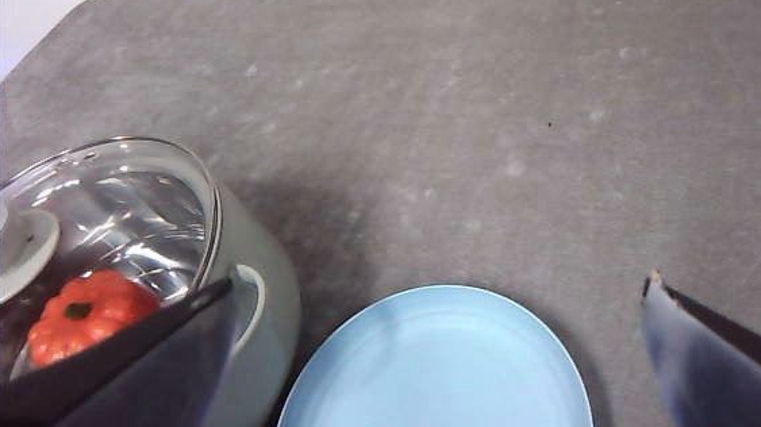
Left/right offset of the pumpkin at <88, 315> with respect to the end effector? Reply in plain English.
Laterally, the pumpkin at <88, 315> lies away from the gripper tips by 8.7 inches to the left.
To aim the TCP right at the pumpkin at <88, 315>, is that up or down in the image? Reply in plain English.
Aiming the end effector at the pumpkin at <88, 315> requires, in the camera image, a move down.
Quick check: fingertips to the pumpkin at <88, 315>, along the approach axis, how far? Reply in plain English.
The forward distance from the fingertips along the approach axis to the pumpkin at <88, 315> is 8.4 inches.
